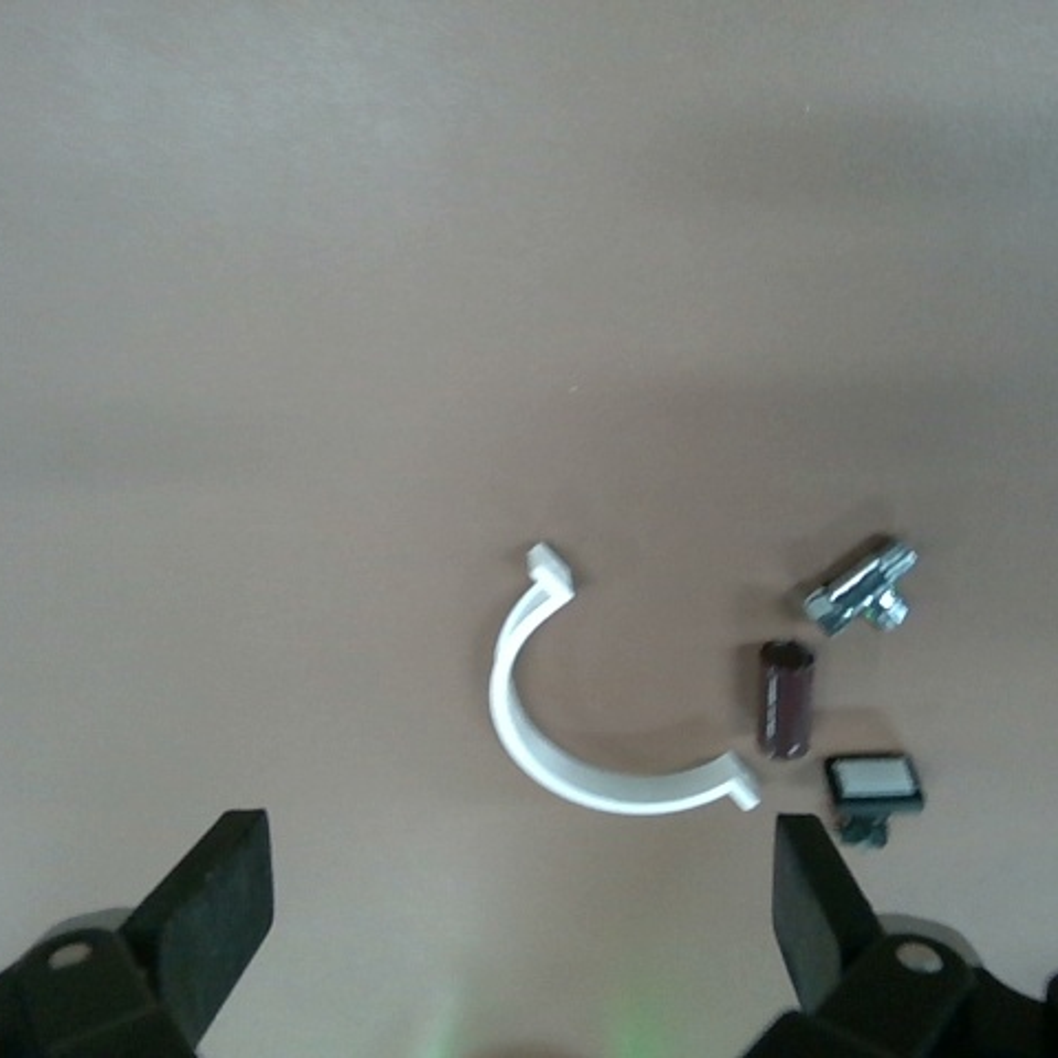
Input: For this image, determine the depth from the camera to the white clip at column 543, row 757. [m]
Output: Roughly 0.488 m.
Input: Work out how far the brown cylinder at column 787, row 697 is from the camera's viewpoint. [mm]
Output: Depth: 451 mm.
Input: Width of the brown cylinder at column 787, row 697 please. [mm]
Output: 29 mm, roughly.
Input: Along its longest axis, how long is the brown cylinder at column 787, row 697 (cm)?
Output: My estimate is 6.6 cm.
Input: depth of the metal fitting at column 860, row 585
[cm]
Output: I'd estimate 43.2 cm.
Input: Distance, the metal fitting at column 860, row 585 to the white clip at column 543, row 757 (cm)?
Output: About 20.0 cm, straight-line.
